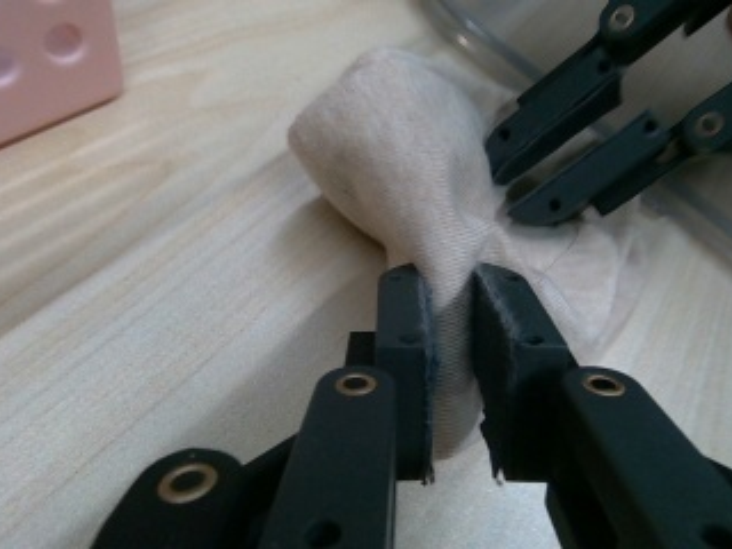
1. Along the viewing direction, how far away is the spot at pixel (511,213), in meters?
Depth: 0.114 meters.
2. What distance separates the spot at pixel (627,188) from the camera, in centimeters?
About 11.4 centimeters from the camera.
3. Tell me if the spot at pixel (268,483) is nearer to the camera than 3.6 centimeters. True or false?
false
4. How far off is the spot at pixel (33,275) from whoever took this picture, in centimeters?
Close to 11.2 centimeters.
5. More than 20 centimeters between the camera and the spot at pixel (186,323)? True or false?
false
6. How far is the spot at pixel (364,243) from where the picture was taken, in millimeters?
The depth is 136 millimeters.
